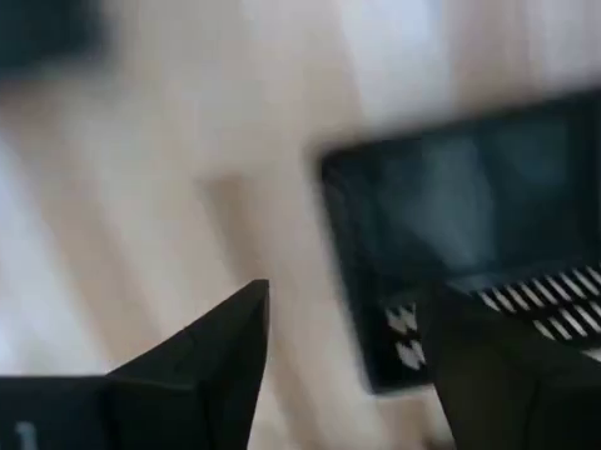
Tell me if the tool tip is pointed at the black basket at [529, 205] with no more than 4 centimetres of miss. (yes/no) no
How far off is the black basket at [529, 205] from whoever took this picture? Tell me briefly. Depth: 21.2 centimetres.
